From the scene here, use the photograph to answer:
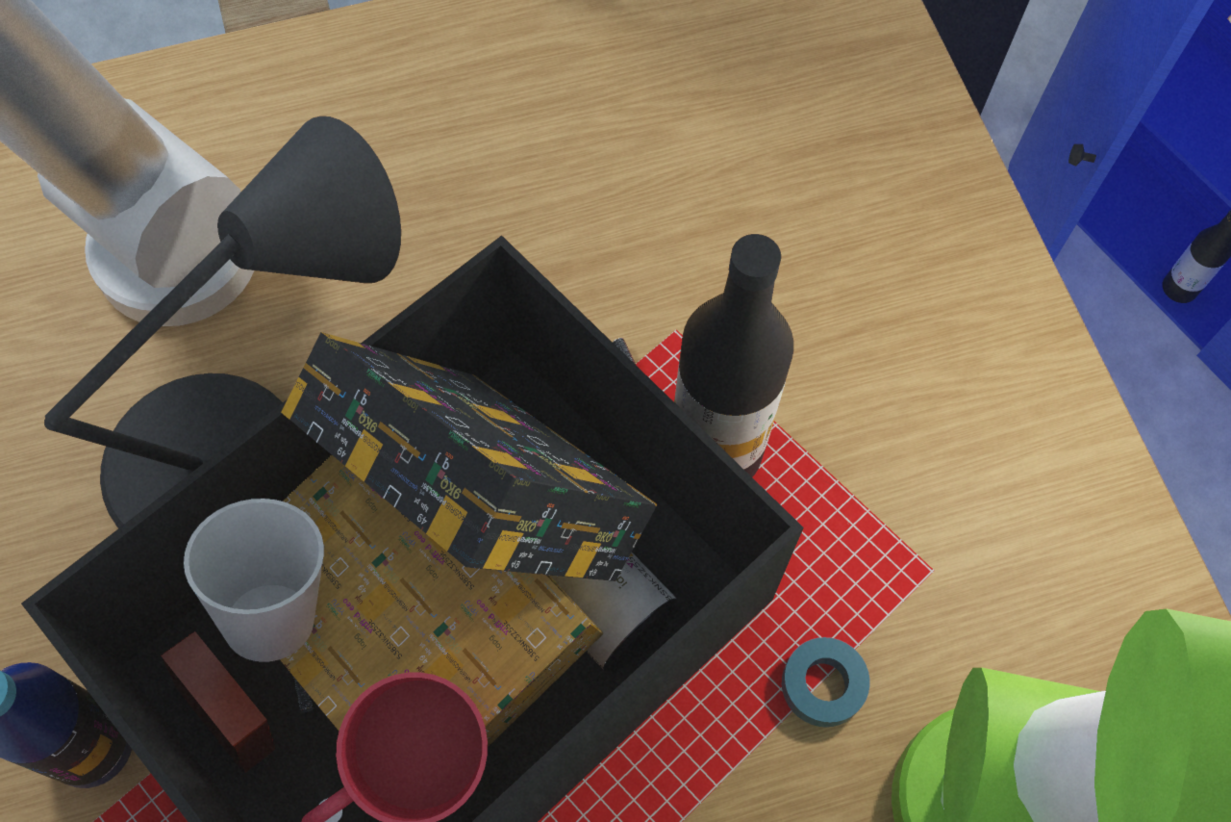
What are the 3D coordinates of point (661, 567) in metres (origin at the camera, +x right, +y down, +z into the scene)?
(0.035, 0.121, 1.017)

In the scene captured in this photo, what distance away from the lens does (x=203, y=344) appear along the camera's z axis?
1096mm

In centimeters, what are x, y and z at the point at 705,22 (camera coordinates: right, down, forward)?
(8.5, -36.5, 123.9)

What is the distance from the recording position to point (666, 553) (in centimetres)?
102.2

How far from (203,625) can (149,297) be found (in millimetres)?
274

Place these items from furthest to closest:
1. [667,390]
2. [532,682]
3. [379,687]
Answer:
1. [667,390]
2. [532,682]
3. [379,687]

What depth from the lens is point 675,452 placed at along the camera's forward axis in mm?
939

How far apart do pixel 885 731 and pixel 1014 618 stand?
136mm

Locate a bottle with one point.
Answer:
(738, 355)

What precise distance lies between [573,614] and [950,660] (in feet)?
1.011

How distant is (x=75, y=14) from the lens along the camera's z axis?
242.0cm

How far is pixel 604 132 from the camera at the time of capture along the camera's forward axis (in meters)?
1.187

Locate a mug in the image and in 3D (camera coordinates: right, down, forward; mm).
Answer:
[408, 751], at (-134, 220, 853)

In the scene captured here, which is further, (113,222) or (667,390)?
(667,390)

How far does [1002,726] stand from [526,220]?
60.2cm

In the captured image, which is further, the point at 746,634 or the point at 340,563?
the point at 746,634

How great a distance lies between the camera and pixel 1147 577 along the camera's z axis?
40.21 inches

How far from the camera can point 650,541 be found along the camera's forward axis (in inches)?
40.38

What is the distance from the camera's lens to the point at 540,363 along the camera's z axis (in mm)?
1056
